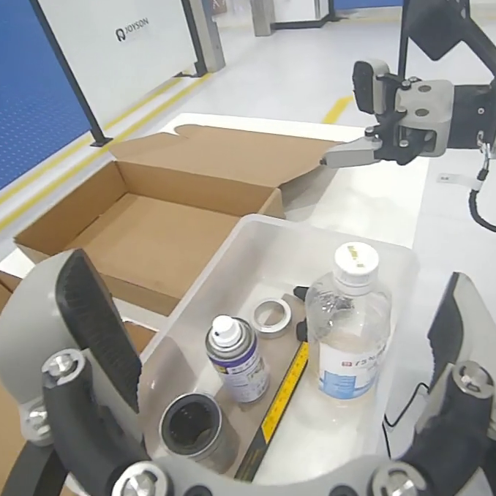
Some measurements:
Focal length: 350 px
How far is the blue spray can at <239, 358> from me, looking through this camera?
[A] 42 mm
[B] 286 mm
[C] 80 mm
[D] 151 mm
[B]
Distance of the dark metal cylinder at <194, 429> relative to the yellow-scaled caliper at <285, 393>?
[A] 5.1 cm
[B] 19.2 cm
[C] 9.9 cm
[C]
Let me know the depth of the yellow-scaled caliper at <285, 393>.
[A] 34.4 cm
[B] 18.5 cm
[A]
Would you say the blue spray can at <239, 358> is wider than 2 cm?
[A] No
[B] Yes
[B]
